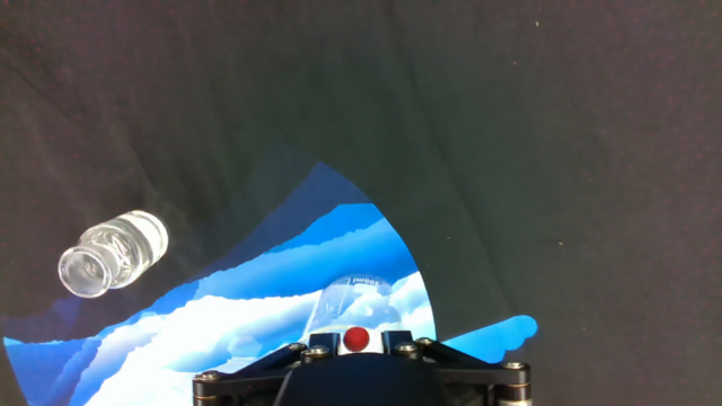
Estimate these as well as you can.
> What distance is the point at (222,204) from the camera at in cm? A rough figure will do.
approx. 39 cm
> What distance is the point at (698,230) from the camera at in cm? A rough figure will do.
approx. 37 cm
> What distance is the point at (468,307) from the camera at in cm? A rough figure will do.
approx. 40 cm
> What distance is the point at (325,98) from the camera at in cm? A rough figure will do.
approx. 37 cm
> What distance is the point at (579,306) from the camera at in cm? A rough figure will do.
approx. 39 cm
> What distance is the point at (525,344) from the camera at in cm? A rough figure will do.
approx. 40 cm
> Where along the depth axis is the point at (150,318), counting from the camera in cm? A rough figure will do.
approx. 42 cm
